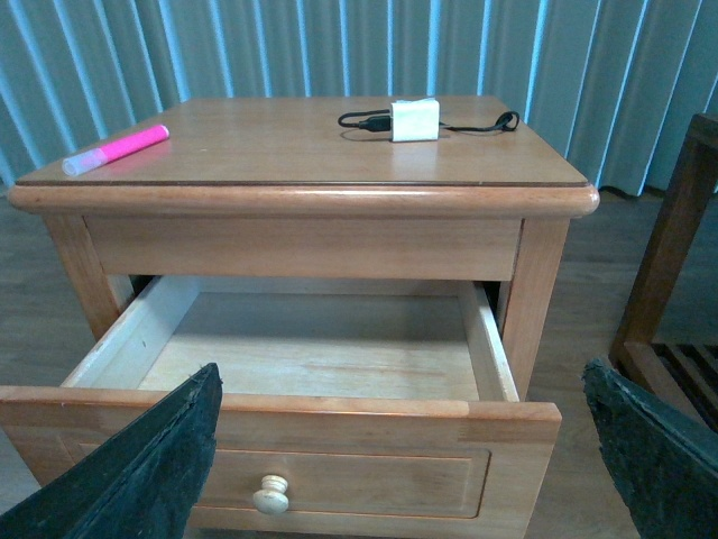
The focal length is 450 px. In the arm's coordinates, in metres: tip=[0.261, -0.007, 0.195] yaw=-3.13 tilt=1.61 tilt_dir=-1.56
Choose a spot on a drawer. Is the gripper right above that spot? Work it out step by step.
Drawer: at (281, 407)
Spot straight below the gripper: below the image
Gap right in the image ≈ -0.062 m
Gap up in the image ≈ 0.132 m
Image right, in the arm's axes = (cos(yaw), sin(yaw)) = (cos(-3.13), sin(-3.13)) = (-1.000, -0.012)
Image up, in the arm's axes = (-sin(yaw), cos(yaw)) = (0.012, -1.000)
Move = gap right × image right + gap up × image up = -0.062 × (-1.000, -0.012) + 0.132 × (0.012, -1.000) = (0.064, -0.131) m
New position = tip + move = (0.261, -0.007) + (0.064, -0.131) = (0.325, -0.138) m
Length of the move = √(0.064² + (-0.131)²) = 0.146 m
Lined up (within 0.02 m)? 0.146 ≥ 0.02, so no
